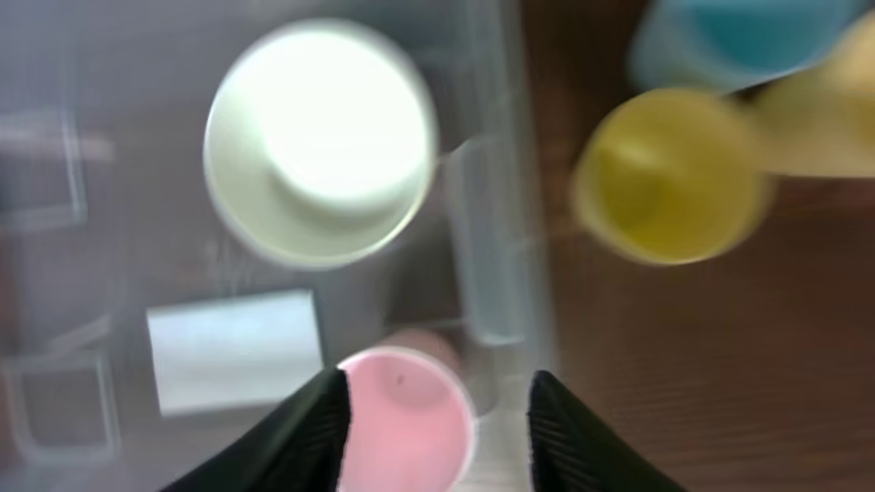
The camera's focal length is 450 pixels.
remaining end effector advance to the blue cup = 6 in.
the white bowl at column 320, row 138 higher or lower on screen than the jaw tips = Higher.
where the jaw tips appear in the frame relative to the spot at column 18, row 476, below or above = Above.
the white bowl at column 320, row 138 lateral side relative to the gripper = Left.
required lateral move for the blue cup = Right.
